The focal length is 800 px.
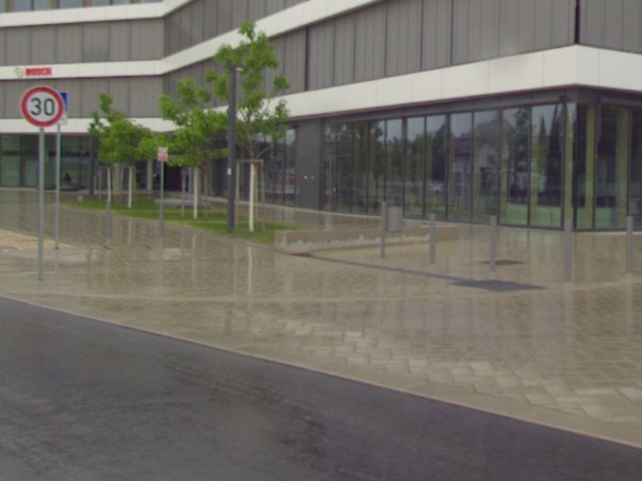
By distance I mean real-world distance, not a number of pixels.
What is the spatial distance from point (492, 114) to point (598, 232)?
17.7 ft

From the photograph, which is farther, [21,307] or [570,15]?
[570,15]

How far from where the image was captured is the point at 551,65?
2227 centimetres

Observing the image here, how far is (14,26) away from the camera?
68.1m

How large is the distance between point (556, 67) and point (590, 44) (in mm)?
1211

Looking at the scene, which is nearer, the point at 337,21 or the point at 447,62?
the point at 447,62

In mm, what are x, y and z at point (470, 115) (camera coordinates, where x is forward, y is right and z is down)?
(26977, 5154, -4169)

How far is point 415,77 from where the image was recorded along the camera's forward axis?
97.4ft

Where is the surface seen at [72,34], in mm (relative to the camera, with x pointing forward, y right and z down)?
(65557, -19294, -15825)

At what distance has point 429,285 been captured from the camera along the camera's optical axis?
12064 millimetres

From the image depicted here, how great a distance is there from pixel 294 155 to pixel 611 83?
22.5 m

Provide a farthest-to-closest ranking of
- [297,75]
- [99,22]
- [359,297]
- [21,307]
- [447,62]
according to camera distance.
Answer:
[99,22]
[297,75]
[447,62]
[359,297]
[21,307]

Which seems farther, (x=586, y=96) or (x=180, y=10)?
(x=180, y=10)

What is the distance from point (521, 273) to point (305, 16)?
1053 inches

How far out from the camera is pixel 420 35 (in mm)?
29232

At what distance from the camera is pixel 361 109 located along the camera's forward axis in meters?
32.9

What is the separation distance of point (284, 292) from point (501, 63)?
51.1 ft

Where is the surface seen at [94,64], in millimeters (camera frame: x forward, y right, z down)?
(64726, -17404, -13431)

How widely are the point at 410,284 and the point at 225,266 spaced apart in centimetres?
523

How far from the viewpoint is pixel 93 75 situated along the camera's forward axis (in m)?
64.3

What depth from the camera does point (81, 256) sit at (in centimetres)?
1795

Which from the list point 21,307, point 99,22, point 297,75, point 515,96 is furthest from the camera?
point 99,22

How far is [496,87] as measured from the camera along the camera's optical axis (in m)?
24.7
